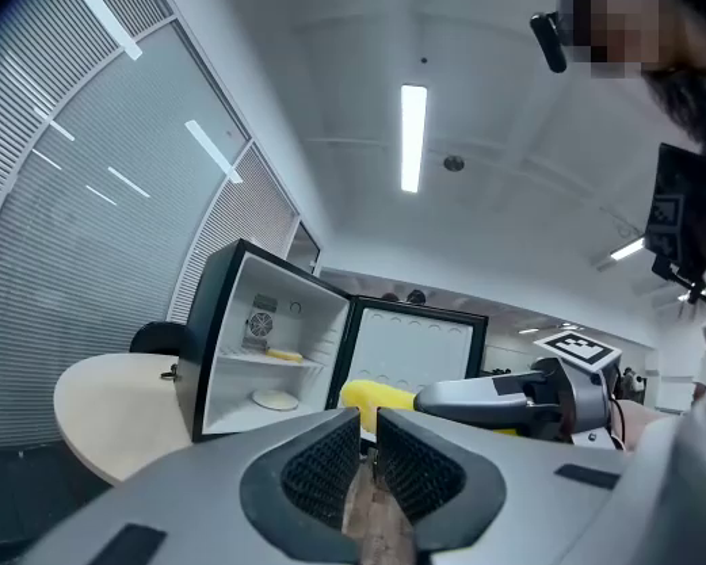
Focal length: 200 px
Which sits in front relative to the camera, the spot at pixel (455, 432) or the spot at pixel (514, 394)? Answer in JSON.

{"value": "spot at pixel (455, 432)"}

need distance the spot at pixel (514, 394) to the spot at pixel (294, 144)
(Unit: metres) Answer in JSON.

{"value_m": 2.681}

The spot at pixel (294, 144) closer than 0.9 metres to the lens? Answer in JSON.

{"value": false}

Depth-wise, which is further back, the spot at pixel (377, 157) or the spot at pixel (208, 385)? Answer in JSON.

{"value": "spot at pixel (377, 157)"}

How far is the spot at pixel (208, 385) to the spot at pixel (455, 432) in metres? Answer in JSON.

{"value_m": 0.468}

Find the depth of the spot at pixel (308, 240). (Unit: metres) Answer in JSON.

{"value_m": 3.084}

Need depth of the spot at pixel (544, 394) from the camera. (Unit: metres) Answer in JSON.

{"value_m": 0.095}

